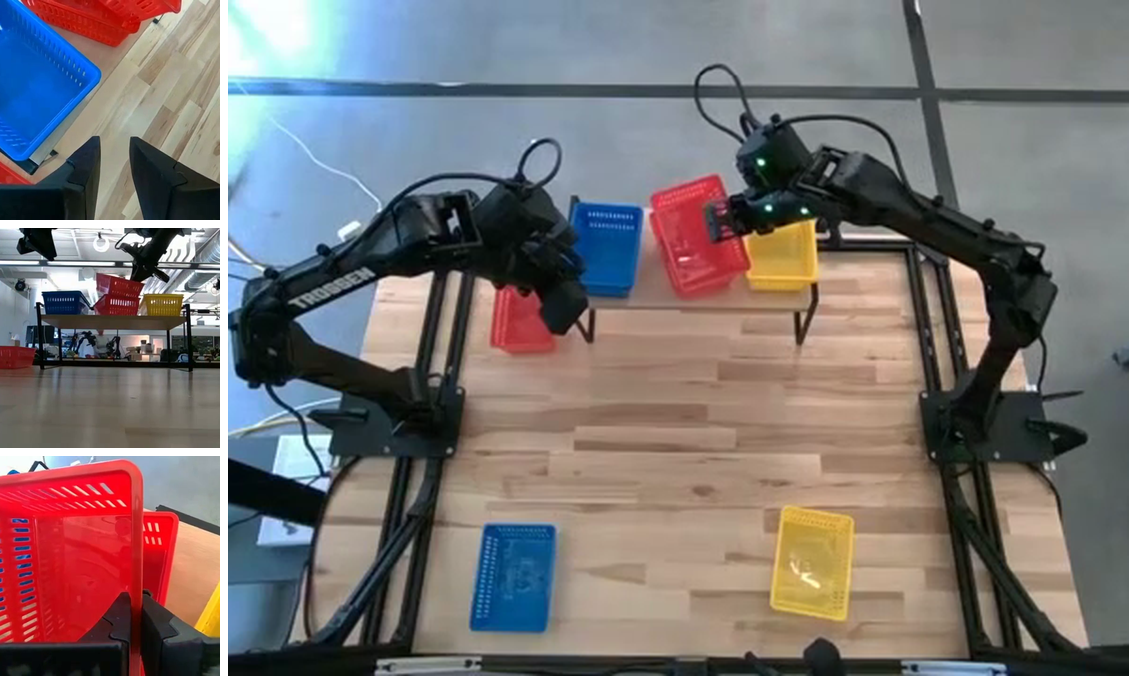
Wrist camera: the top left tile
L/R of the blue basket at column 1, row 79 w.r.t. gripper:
left
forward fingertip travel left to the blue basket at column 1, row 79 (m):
0.137
